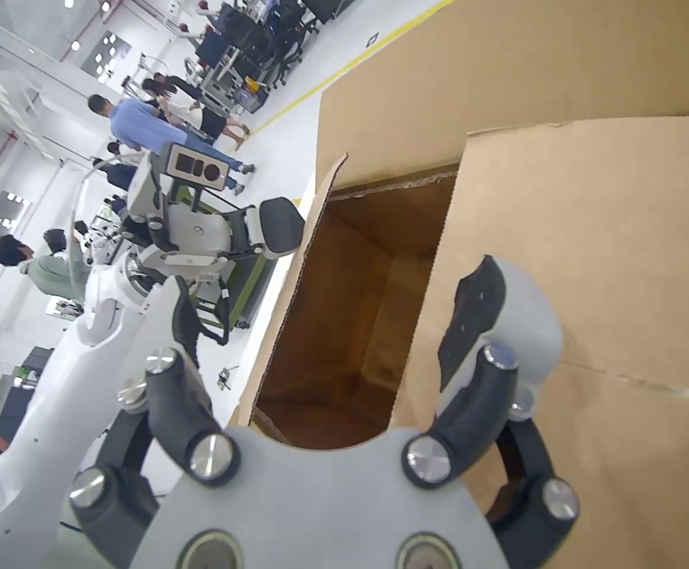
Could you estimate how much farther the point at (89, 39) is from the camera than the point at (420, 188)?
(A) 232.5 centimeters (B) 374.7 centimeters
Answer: B
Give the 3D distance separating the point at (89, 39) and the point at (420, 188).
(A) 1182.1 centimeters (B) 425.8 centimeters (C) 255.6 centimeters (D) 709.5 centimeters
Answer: D
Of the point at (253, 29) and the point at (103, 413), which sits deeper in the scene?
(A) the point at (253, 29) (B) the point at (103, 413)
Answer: A
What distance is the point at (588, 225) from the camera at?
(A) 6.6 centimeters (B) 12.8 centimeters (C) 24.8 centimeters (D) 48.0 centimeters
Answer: B
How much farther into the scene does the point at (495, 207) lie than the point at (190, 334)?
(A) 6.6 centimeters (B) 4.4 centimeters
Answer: A
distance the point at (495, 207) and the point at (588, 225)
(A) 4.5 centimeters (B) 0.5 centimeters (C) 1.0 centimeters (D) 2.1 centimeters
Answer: A
